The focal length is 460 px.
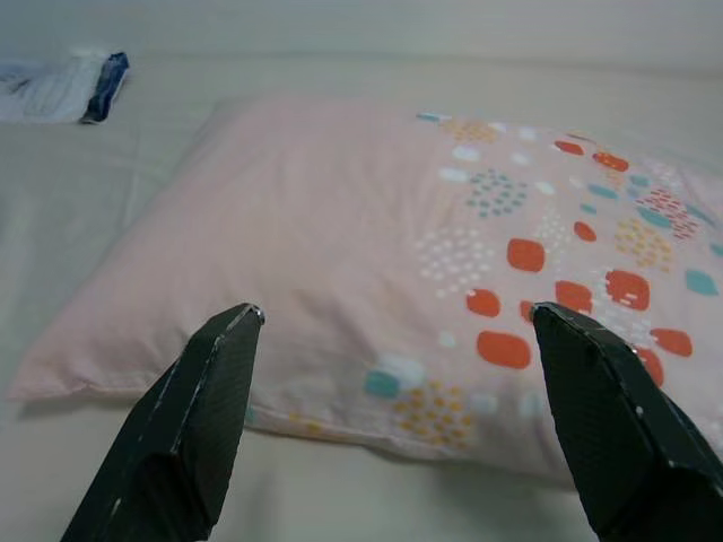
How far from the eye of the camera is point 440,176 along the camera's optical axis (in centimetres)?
39.3

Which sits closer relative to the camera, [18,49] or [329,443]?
[329,443]

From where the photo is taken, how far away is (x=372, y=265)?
34.3 cm

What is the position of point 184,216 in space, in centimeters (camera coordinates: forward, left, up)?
(37.8, 14.8, 4.5)

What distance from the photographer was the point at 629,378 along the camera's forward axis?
7.6 cm

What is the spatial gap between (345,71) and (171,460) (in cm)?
87.2

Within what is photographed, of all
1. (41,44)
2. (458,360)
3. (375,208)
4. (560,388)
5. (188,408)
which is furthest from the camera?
(41,44)

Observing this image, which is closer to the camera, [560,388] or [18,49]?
[560,388]

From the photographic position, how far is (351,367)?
33.2 cm

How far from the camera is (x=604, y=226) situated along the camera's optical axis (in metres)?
0.379

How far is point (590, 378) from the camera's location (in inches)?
3.27

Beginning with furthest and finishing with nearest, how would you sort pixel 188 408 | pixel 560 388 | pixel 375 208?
pixel 375 208
pixel 560 388
pixel 188 408

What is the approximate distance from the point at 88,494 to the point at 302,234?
303 millimetres

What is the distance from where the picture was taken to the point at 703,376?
31.9cm

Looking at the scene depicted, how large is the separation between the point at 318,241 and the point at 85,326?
0.183 metres

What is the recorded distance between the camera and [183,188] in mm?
405

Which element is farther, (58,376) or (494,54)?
(494,54)

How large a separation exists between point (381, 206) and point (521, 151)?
0.157 metres

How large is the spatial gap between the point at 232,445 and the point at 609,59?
109.5cm

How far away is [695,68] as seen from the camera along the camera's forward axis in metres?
0.966

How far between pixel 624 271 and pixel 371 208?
202 millimetres

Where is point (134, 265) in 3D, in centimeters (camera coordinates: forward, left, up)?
(35.5, 17.7, 0.4)

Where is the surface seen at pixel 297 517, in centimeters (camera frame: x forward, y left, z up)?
(35.4, 5.2, -19.0)
